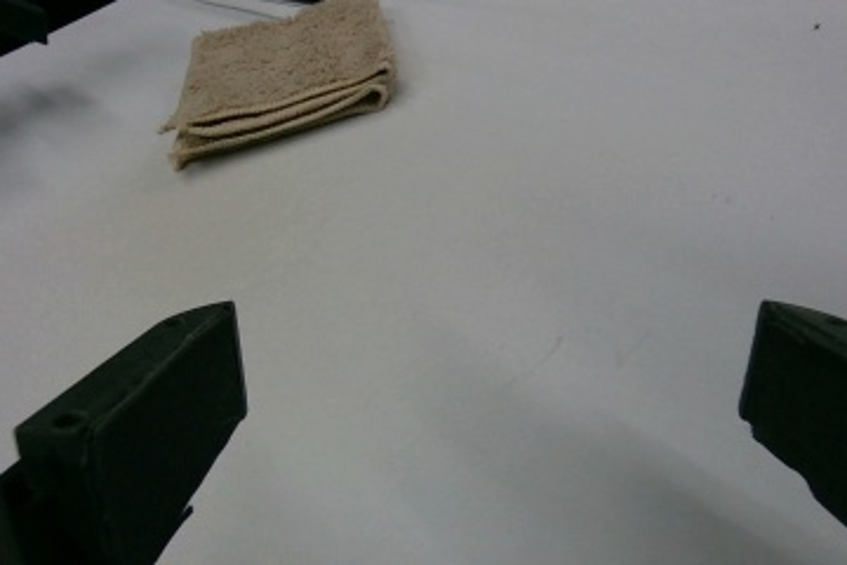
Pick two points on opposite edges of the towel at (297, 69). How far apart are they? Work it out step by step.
Actual size: about 12.7 cm
Opposite edges: (180, 104), (390, 42)
Size in the image = sqrt((390 - 180)^2 + (104 - 42)^2) = 219 px
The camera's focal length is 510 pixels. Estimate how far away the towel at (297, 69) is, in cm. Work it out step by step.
Depth = focal length * actual size / size in the image = 510 * 12.7 / 219 = 29.6 cm
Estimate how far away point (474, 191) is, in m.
0.211
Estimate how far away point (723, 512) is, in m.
0.119
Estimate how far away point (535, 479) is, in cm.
13.3
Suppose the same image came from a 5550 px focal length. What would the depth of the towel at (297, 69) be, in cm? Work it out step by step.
Depth = focal length * actual size / size in the image = 5550 * 12.7 / 219 = 321.8 cm
